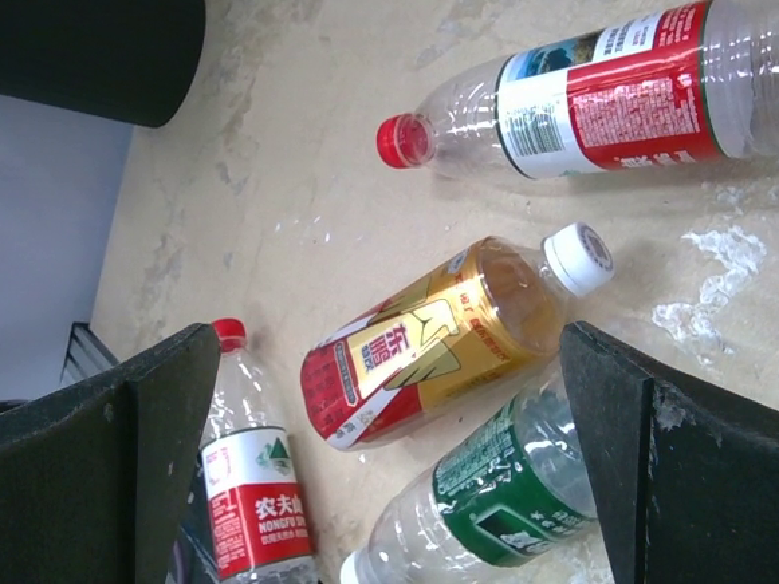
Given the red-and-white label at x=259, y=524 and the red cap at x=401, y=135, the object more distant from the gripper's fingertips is the red-and-white label.
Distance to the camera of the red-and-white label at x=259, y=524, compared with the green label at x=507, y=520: farther.
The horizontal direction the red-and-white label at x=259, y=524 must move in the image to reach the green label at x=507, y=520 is right.
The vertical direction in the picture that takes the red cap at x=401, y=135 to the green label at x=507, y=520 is down.
